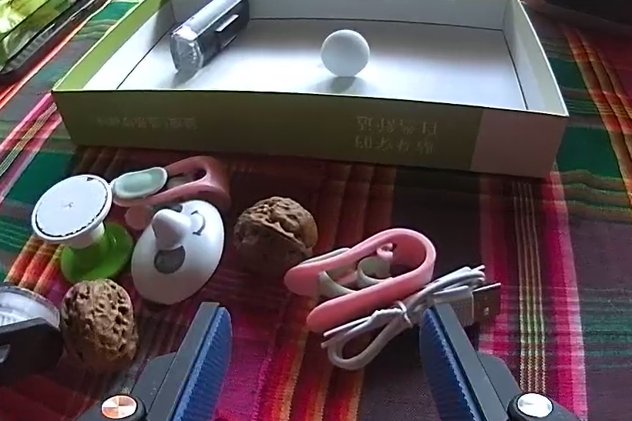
(1) Printed on a clear overhead transparency and flipped over, which side of the walnut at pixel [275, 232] would the pink clip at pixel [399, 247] show up on, left or right?
Solution: left
(2) If the pink clip is going to bump into the walnut by moving sideways, it has to move which way in the picture, left or right?
Solution: left
